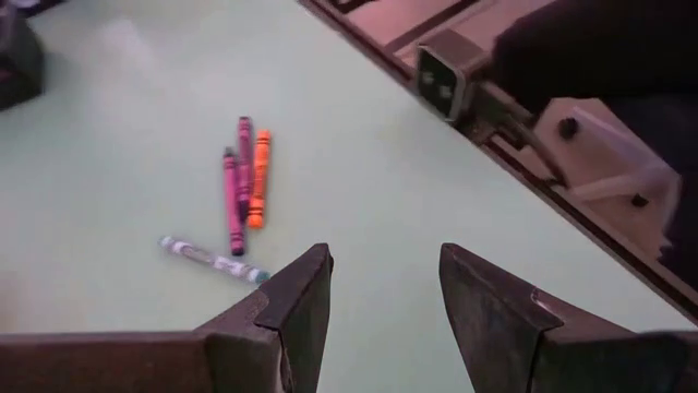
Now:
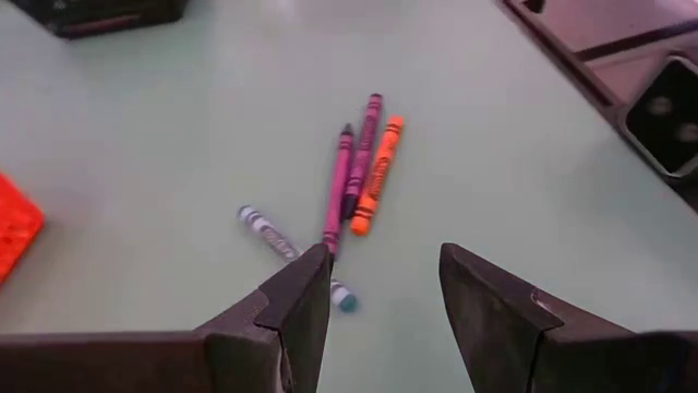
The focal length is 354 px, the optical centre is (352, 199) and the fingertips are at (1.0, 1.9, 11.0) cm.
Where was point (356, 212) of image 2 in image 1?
[249, 212]
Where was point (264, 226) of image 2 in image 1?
[183, 246]
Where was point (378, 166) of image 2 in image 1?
[257, 173]
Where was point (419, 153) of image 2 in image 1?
[287, 154]
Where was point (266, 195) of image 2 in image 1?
[177, 222]
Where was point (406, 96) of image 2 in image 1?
[268, 112]
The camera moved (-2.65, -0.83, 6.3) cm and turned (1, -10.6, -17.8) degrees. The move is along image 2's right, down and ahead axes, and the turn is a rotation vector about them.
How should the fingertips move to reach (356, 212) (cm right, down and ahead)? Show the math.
Match in image 1: (249, 212)
Lens distortion: small
Corrected for the turn = (249, 212) rotated by (-1, 10.6, 17.8) degrees = (316, 196)
Parallax in x = 316 - 356 = -40 px
Pixels from centre = 316 - 352 = -36 px
Depth = (focal length * move right - pixels from centre * move ahead) / parallax = (354 * (-2.65) - (-36) * 6.3) / (-40) = (-938.1 - (-226.8)) / (-40) = -711.3 / (-40) = 17.8 cm
Right of the camera = (x - centre x) * depth / focal length = (356 - 352) * 17.8 / 354 = 0.2 cm
Down from the camera = (y - centre y) * depth / focal length = (212 - 199) * 17.8 / 354 = 0.7 cm
Offset = (right, down, depth) - fingertips = (0.2, 0.7, 17.8) - (1.0, 1.9, 11.0) = (-0.8, -1.2, 6.8) cm
Would the fingertips close on that exact spot? no
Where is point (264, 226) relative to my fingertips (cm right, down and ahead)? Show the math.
Match in image 1: (183, 246)
Lens distortion: small
Corrected for the turn = (183, 246) rotated by (-1, 10.6, 17.8) degrees = (250, 208)
Parallax in y = 208 - 226 = -18 px
Pixels from centre = 208 - 199 = 9 px
Depth = (focal length * move down - pixels from centre * move ahead) / parallax = (354 * (-0.83) - 9 * 6.3) / (-18) = (-293.82 - 56.7) / (-18) = -350.52 / (-18) = 19.5 cm
Right of the camera = (x - centre x) * depth / focal length = (264 - 352) * 19.5 / 354 = -4.8 cm
Down from the camera = (y - centre y) * depth / focal length = (226 - 199) * 19.5 / 354 = 1.5 cm
Offset = (right, down, depth) - fingertips = (-4.8, 1.5, 19.5) - (1.0, 1.9, 11.0) = (-5.8, -0.4, 8.5) cm
Would the fingertips close on that exact spot? no
